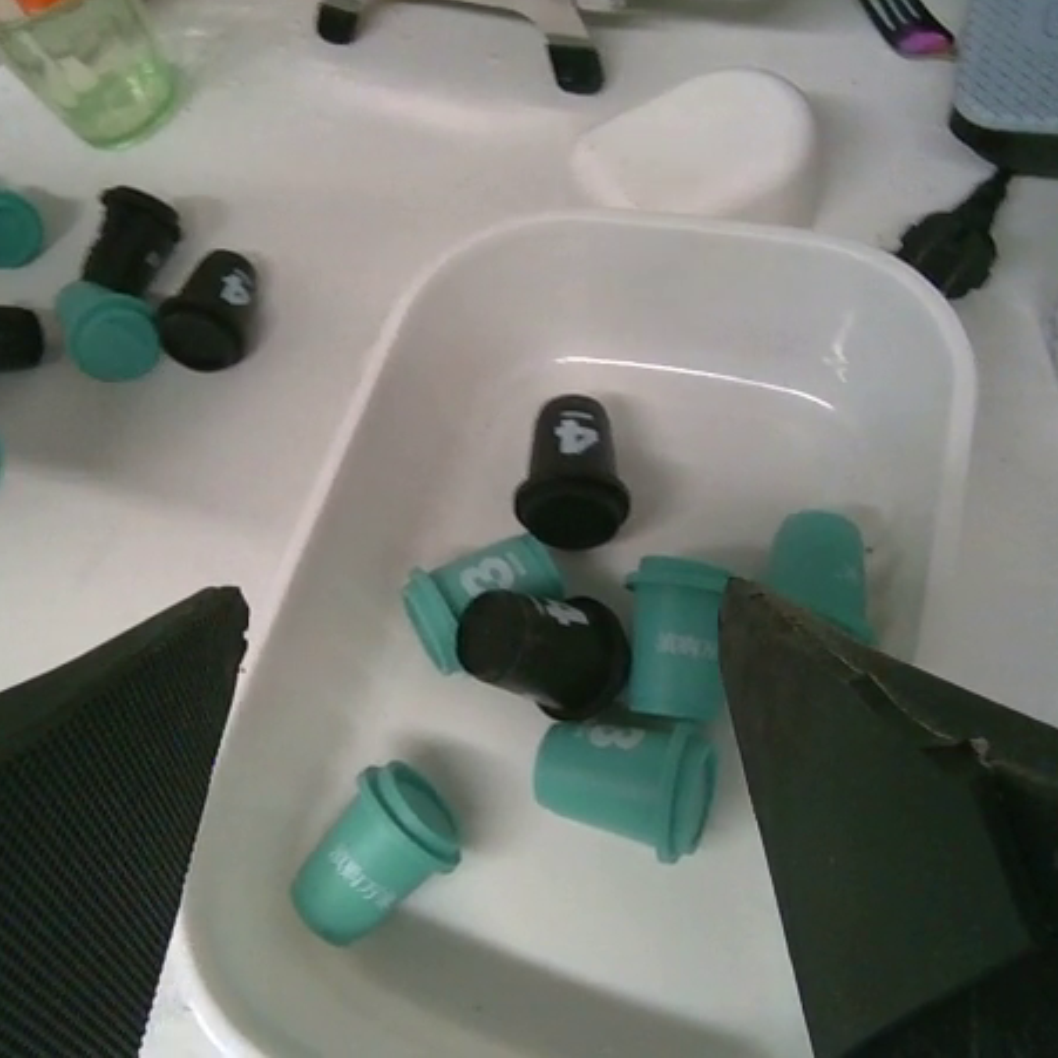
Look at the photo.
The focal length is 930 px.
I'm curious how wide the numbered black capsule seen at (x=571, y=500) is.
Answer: 1.2 inches
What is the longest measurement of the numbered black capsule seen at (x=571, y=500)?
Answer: 1.9 inches
